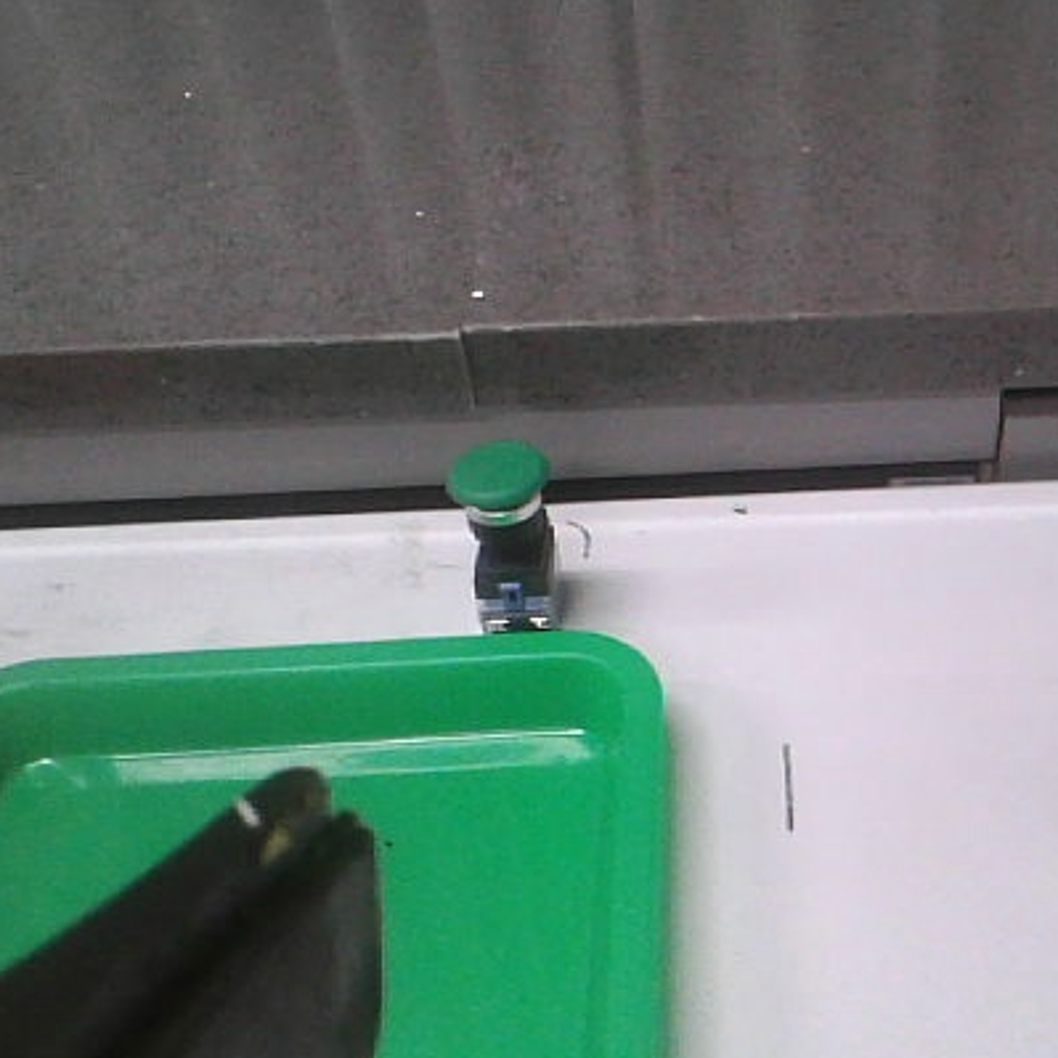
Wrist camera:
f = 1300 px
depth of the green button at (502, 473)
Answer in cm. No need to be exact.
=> 49
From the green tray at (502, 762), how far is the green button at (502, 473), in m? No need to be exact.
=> 0.11
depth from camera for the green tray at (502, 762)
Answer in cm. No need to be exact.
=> 47
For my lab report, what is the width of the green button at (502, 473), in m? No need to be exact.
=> 0.04
